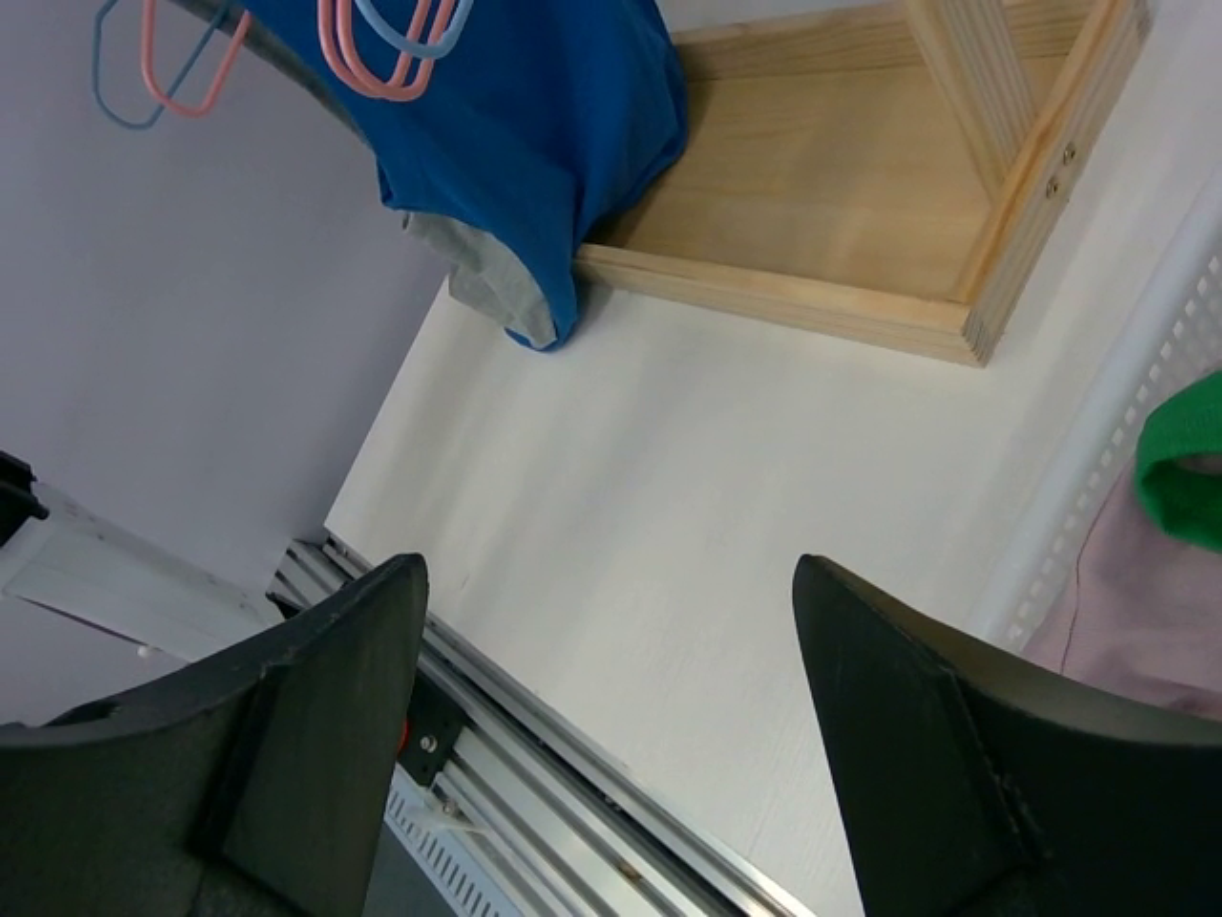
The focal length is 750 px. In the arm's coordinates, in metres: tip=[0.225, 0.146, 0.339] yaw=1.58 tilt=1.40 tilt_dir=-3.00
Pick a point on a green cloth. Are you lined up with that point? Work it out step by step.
Green cloth: at (1180, 497)
Going straight down, the gripper lands at: (1003, 742)
Gap right in the picture ≈ 0.104 m
Gap up in the picture ≈ 0.070 m
Picture right, in the arm's axes = (cos(yaw), sin(yaw)) = (cos(1.58), sin(1.58)) = (-0.009, 1.000)
Picture up, in the arm's axes = (-sin(yaw), cos(yaw)) = (-1.000, -0.009)
Move = gap right * picture right + gap up * picture up = 0.104 * (-0.009, 1.000) + 0.070 * (-1.000, -0.009) = (-0.071, 0.103) m
New position = tip + move = (0.225, 0.146) + (-0.071, 0.103) = (0.154, 0.249) m
Length of the move = sqrt((-0.071)^2 + 0.103^2) = 0.125 m
Lined up (within 0.02 m)? 0.125 >= 0.02, so no
